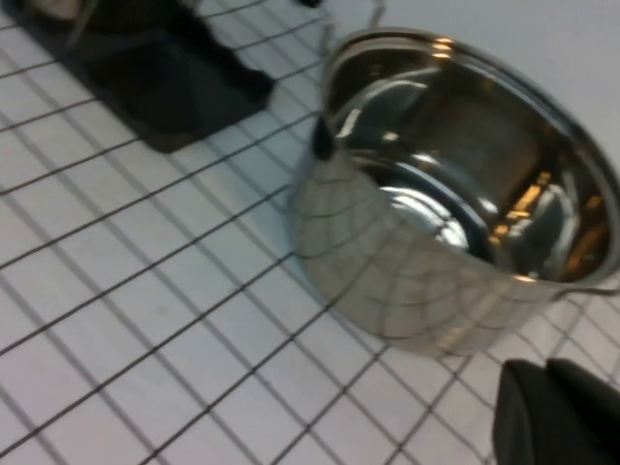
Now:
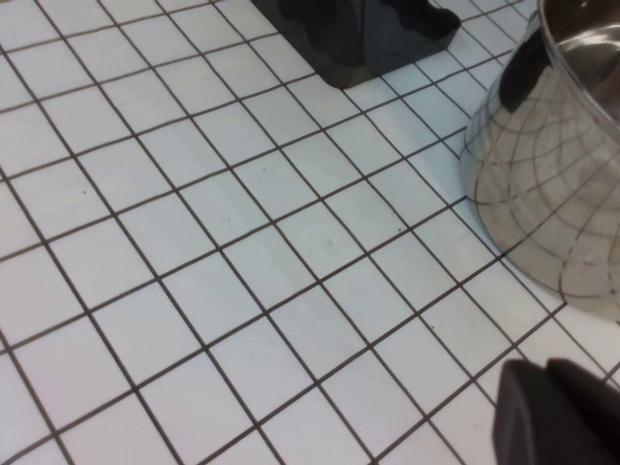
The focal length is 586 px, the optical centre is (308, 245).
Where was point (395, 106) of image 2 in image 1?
[220, 167]
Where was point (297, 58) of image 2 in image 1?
[118, 124]
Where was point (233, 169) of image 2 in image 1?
[55, 243]
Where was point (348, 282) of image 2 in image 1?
[183, 347]
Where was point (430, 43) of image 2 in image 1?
[250, 103]
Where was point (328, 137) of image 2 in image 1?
[155, 202]
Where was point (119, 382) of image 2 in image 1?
out of view
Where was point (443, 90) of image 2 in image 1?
[265, 149]
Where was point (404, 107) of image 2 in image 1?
[229, 168]
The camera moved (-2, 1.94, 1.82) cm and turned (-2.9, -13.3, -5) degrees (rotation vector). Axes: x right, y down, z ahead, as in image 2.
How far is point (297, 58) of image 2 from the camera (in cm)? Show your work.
Match in image 1: (118, 124)
Lens distortion: small
Without the rotation = (118, 124) rotated by (2.9, 13.3, 5) degrees = (271, 89)
Parallax in y = 89 - 58 = 31 px
Pixels from centre = 89 - 245 = -156 px
Depth = (focal length · move down - pixels from centre · move ahead) / parallax = (586 · 1.94 - (-156) · 1.82) / 31 = (1136.84 - (-283.92)) / 31 = 1420.76 / 31 = 45.8 cm
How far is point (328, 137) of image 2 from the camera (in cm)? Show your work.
Match in image 1: (155, 202)
Lens distortion: small
Without the rotation = (155, 202) rotated by (2.9, 13.3, 5) degrees = (299, 167)
Parallax in y = 167 - 137 = 30 px
Pixels from centre = 167 - 245 = -78 px
Depth = (focal length · move down - pixels from centre · move ahead) / parallax = (586 · 1.94 - (-78) · 1.82) / 30 = (1136.84 - (-141.96)) / 30 = 1278.8 / 30 = 42.6 cm
